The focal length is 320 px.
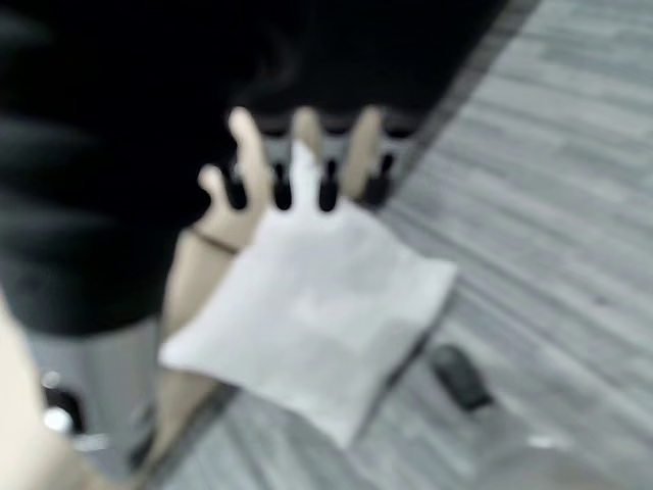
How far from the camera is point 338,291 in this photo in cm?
52.4

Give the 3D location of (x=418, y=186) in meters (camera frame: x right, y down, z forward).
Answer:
(0.241, -0.166, 0.721)

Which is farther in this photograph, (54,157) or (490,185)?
(490,185)

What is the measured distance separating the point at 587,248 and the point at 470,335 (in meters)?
0.236

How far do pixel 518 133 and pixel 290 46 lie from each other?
0.767 meters

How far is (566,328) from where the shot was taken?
50.5 centimetres

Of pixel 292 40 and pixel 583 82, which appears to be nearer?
pixel 292 40

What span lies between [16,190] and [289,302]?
45.0 cm

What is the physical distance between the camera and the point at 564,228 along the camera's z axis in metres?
0.563

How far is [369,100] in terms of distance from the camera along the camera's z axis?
84 millimetres

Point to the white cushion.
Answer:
[311, 311]

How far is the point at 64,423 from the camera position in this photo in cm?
10.2

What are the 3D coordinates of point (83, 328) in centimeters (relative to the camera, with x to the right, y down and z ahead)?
(-6.0, 1.8, 8.5)

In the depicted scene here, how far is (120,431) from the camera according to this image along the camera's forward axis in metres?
0.111

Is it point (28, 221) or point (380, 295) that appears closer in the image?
point (28, 221)

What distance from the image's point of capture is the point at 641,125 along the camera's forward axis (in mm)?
569

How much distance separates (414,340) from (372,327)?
88mm

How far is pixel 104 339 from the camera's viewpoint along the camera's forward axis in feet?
0.291
